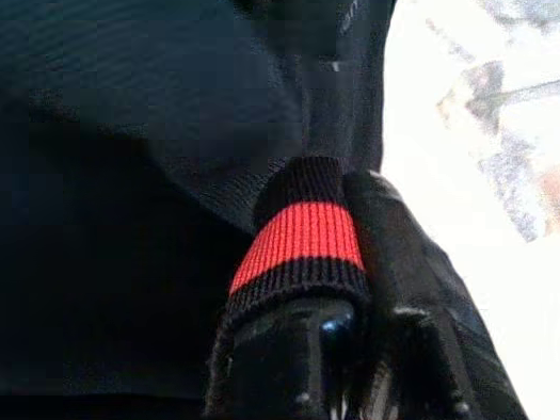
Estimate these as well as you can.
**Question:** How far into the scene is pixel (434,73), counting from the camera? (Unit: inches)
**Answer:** 34.9 inches

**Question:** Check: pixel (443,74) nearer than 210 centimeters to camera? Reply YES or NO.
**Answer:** YES

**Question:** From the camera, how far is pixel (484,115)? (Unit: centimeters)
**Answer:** 83.8 centimeters

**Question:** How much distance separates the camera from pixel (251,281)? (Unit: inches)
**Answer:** 2.4 inches

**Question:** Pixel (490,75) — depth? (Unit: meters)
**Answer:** 0.871 meters

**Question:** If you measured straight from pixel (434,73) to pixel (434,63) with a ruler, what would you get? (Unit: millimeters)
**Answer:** 25 millimeters

